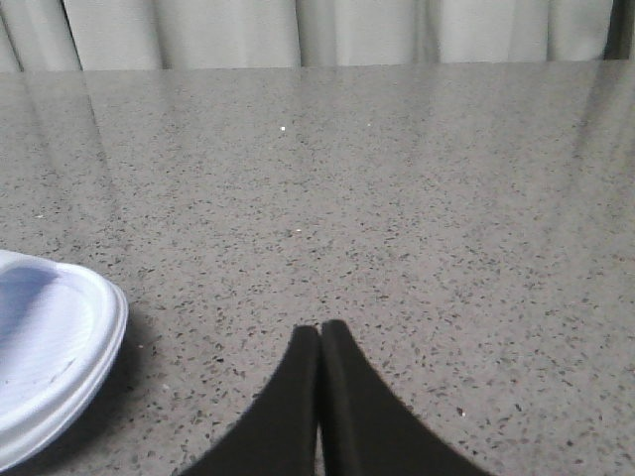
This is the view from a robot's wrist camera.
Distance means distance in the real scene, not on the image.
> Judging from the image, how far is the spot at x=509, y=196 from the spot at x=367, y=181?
Approx. 89mm.
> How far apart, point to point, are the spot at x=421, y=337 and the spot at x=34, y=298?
Approx. 163mm.
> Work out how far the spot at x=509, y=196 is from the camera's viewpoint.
Approx. 300mm.
